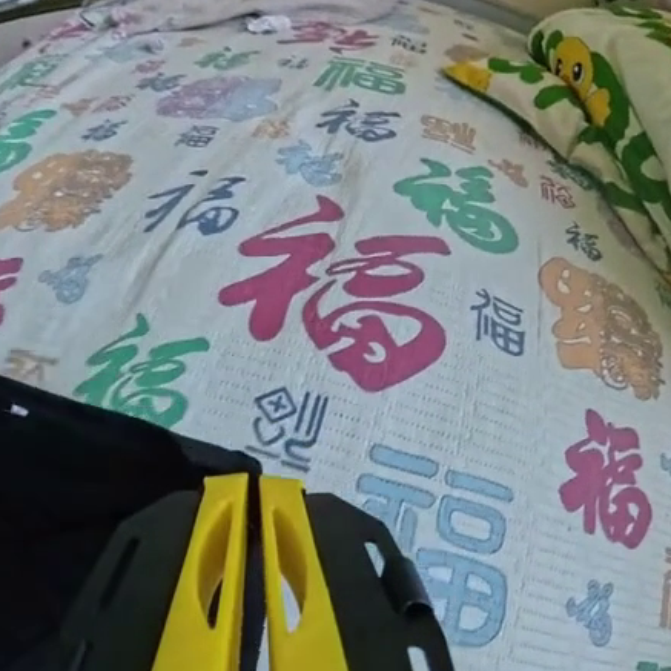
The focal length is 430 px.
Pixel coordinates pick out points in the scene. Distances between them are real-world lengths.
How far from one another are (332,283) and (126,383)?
0.192m

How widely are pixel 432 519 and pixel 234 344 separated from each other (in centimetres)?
19.9

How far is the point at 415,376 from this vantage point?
1.138 ft

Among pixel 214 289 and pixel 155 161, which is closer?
pixel 214 289

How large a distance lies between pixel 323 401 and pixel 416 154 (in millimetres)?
367

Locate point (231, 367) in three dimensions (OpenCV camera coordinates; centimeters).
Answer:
(-7.9, 2.3, 32.4)

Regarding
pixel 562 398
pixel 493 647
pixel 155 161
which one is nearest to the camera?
pixel 493 647

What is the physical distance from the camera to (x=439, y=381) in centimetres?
34.9

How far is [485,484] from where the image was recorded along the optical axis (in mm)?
306

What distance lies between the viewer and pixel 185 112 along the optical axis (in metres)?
0.547

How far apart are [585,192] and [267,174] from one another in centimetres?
44.7

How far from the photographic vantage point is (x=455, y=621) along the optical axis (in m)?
0.243

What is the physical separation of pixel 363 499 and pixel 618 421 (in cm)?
27.3

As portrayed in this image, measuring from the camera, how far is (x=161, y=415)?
0.293 m

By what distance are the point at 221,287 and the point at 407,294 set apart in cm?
16.1

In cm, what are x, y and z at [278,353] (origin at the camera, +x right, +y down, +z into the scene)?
(-4.4, 1.3, 33.7)

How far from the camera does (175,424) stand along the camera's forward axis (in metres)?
0.291

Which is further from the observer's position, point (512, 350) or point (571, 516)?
point (512, 350)

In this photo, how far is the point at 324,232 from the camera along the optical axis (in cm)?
42.4

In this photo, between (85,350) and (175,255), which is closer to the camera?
(85,350)

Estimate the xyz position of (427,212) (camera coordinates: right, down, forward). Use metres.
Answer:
(0.098, -0.134, 0.469)

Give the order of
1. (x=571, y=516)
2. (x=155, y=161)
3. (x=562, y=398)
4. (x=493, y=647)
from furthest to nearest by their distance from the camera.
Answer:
(x=155, y=161), (x=562, y=398), (x=571, y=516), (x=493, y=647)

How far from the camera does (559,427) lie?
1.148 feet
